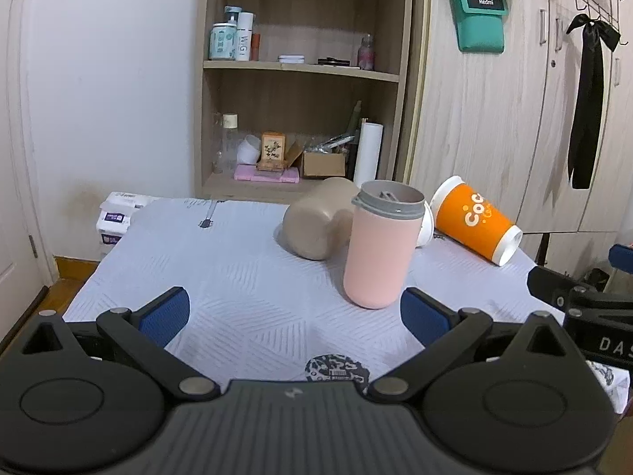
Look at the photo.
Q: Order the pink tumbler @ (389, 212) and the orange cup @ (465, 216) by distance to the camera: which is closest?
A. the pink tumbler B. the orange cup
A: A
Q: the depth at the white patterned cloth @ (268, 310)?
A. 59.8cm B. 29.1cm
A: B
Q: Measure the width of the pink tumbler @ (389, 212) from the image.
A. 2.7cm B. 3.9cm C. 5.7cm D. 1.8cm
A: C
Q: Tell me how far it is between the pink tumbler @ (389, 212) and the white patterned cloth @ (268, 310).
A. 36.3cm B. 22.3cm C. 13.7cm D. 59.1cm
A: C
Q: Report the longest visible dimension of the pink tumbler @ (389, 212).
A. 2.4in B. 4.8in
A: B
